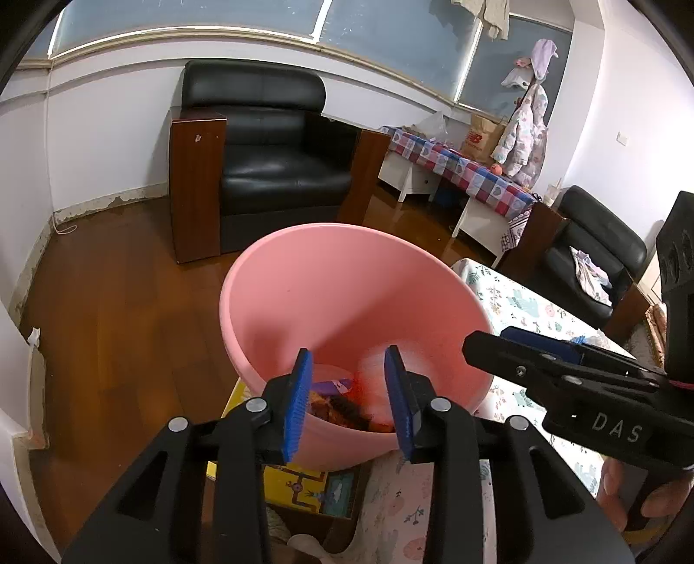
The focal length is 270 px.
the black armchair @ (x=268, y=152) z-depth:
1046 mm
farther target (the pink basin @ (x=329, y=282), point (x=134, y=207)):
point (x=134, y=207)
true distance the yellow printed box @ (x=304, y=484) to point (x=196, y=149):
866 mm
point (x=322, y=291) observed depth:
312 mm
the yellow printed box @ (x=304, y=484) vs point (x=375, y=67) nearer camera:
the yellow printed box @ (x=304, y=484)
